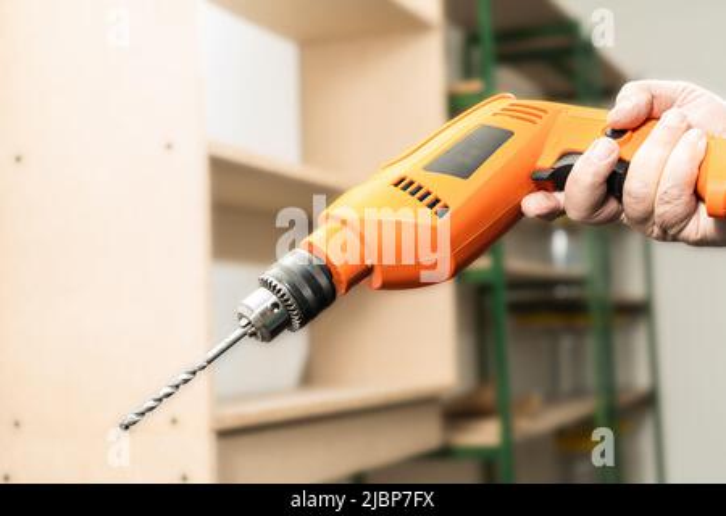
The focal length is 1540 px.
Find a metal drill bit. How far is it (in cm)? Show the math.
Position in the image: (186, 376)
Opposite edges: (121, 429), (249, 324)
Apparent size = sqrt((249 - 121)^2 + (429 - 324)^2) = 166 px
Real size ≈ 9.8 cm
Distance = focal length * real size / apparent size = 1540 * 9.8 / 166 = 90.9 cm
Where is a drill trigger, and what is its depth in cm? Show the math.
Position in the image: (567, 168)
Opposite edges: (534, 171), (625, 179)
Apparent size = sqrt((625 - 534)^2 + (179 - 171)^2) = 91 px
Real size ≈ 6.3 cm
Distance = focal length * real size / apparent size = 1540 * 6.3 / 91 = 106.6 cm
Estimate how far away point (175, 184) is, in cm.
130.7
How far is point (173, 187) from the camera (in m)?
1.308
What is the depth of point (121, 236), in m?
1.323
